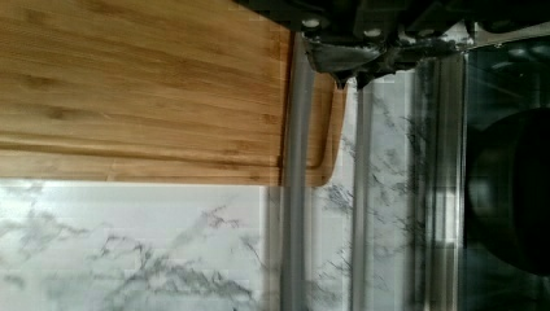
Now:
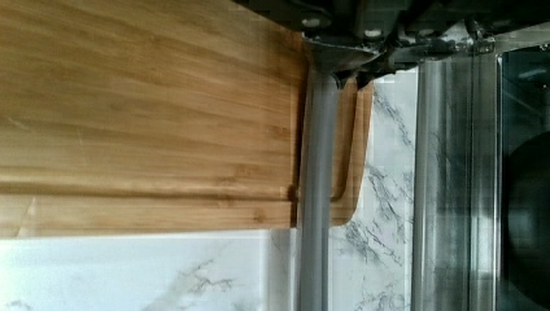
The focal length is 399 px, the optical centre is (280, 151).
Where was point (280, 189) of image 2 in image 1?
[270, 159]
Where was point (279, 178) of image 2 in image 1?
[269, 150]
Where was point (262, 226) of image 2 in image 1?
[257, 183]
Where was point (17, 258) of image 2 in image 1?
[104, 195]
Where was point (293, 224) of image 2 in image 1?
[280, 183]
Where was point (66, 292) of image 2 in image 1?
[132, 218]
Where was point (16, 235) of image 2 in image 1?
[105, 180]
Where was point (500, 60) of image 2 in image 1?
[466, 56]
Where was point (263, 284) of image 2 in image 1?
[262, 226]
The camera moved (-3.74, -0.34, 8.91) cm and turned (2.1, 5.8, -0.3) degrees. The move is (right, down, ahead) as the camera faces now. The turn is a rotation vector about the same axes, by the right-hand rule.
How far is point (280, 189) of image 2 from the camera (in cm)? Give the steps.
Match in image 1: (270, 159)
Lens distortion: small
With the camera's turn undone = (270, 159) rotated by (-2.1, -5.8, 0.3) degrees = (229, 174)
Disparity in x = 229 - 280 = -51 px
Pixels from centre = 229 - 280 = -51 px
Depth = (focal length * move right - pixels from centre * move ahead) / disparity = (399 * (-3.74) - (-51) * 8.91) / (-51) = (-1492.26 - (-454.41)) / (-51) = -1037.85 / (-51) = 20.3 cm
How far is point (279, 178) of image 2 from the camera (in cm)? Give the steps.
Match in image 1: (269, 150)
Lens distortion: small
With the camera's turn undone = (269, 150) rotated by (-2.1, -5.8, 0.3) degrees = (228, 165)
Disparity in x = 228 - 279 = -51 px
Pixels from centre = 228 - 280 = -52 px
Depth = (focal length * move right - pixels from centre * move ahead) / disparity = (399 * (-3.74) - (-52) * 8.91) / (-51) = (-1492.26 - (-463.32)) / (-51) = -1028.94 / (-51) = 20.2 cm
